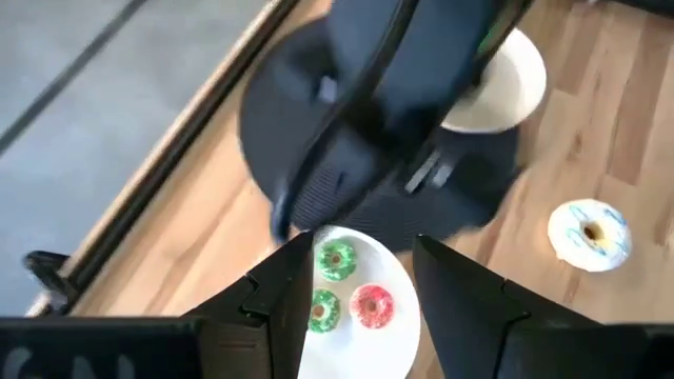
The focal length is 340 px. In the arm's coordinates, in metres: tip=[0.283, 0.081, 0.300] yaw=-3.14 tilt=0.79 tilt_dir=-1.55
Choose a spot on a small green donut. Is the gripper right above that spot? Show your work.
Small green donut: at (323, 319)
Where the gripper would land: (355, 323)
Error right in the picture: about -0.034 m
Error up in the picture: about 0.002 m
Picture right, in the arm's axes = (cos(yaw), sin(yaw)) = (cos(-3.14), sin(-3.14)) = (-1.000, -0.002)
Picture up, in the arm's axes = (-sin(yaw), cos(yaw)) = (0.002, -1.000)
Move = error right * picture right + error up * picture up = -0.034 * (-1.000, -0.002) + 0.002 * (0.002, -1.000) = (0.034, -0.002) m
Goal = tip + move = (0.283, 0.081) + (0.034, -0.002) = (0.317, 0.079) m
Distance to move = sqrt(0.034^2 + (-0.002)^2) = 0.034 m
Lined up (within 0.02 m)? 0.034 >= 0.02, so no
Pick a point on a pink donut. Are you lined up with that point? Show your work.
Pink donut: at (371, 304)
Where the gripper would land: (355, 323)
Error right in the picture: about 0.017 m
Error up in the picture: about 0.018 m
Picture right, in the arm's axes = (cos(yaw), sin(yaw)) = (cos(-3.14), sin(-3.14)) = (-1.000, -0.002)
Picture up, in the arm's axes = (-sin(yaw), cos(yaw)) = (0.002, -1.000)
Move = error right * picture right + error up * picture up = 0.017 * (-1.000, -0.002) + 0.018 * (0.002, -1.000) = (-0.017, -0.018) m
Goal = tip + move = (0.283, 0.081) + (-0.017, -0.018) = (0.266, 0.063) m
Distance to move = sqrt((-0.017)^2 + (-0.018)^2) = 0.025 m
Lined up (within 0.02 m)? 0.025 >= 0.02, so no
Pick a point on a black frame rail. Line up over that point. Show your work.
Black frame rail: at (66, 287)
Where the gripper would land: (355, 323)
Error right in the picture: about -0.324 m
Error up in the picture: about 0.035 m
Picture right, in the arm's axes = (cos(yaw), sin(yaw)) = (cos(-3.14), sin(-3.14)) = (-1.000, -0.002)
Picture up, in the arm's axes = (-sin(yaw), cos(yaw)) = (0.002, -1.000)
Move = error right * picture right + error up * picture up = -0.324 * (-1.000, -0.002) + 0.035 * (0.002, -1.000) = (0.324, -0.034) m
Goal = tip + move = (0.283, 0.081) + (0.324, -0.034) = (0.607, 0.047) m
Distance to move = sqrt(0.324^2 + (-0.034)^2) = 0.326 m
Lined up to begin with (within 0.02 m)? 0.326 >= 0.02, so no
